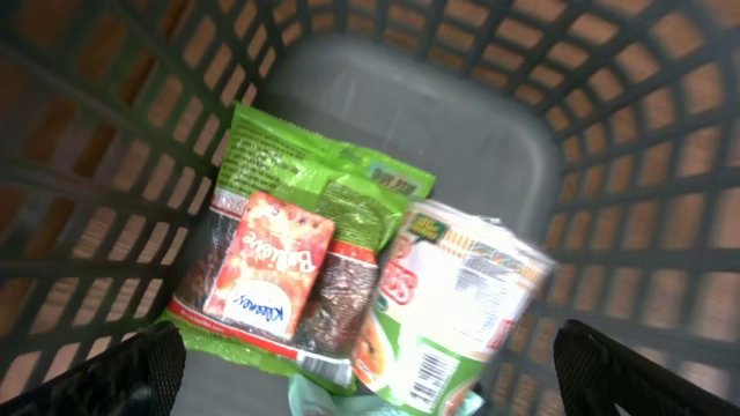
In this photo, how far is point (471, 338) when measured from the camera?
19.3 centimetres

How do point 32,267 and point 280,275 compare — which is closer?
point 32,267

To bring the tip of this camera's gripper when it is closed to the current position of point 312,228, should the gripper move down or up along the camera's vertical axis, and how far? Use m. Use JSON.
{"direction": "up", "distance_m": 0.022}

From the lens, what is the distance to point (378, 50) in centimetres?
28.9

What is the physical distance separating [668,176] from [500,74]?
12.7 cm

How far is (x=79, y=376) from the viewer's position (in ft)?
0.215

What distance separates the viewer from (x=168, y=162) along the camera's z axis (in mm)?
205

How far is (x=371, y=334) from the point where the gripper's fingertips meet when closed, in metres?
0.119

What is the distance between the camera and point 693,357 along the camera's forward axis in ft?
0.472

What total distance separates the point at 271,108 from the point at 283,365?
0.606 feet

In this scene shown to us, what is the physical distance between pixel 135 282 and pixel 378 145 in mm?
184

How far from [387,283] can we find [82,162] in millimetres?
153

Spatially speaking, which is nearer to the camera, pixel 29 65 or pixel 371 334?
pixel 29 65

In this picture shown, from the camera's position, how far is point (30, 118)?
0.126 m

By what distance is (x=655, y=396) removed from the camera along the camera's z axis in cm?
6.3

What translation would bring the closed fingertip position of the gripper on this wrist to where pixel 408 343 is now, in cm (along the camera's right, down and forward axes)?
(2.0, 3.7, 10.1)

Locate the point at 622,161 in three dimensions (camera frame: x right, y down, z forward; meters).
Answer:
(0.148, -0.028, 0.220)

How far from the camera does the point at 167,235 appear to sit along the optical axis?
229mm

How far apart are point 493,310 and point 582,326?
0.358ft

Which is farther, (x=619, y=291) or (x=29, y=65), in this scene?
(x=619, y=291)

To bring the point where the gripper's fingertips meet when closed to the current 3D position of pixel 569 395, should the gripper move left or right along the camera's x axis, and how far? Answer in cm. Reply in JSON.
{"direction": "right", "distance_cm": 4.8}

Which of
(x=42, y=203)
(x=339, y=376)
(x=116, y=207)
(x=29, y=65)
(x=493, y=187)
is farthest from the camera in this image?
(x=493, y=187)

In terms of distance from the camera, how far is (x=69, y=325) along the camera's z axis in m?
0.182

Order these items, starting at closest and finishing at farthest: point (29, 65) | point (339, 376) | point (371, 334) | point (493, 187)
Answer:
1. point (29, 65)
2. point (371, 334)
3. point (339, 376)
4. point (493, 187)

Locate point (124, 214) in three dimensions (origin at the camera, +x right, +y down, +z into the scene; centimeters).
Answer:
(-12.4, 0.3, 18.7)

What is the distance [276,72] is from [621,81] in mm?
225

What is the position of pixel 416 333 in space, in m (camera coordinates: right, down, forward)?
(0.024, 0.065, 0.195)
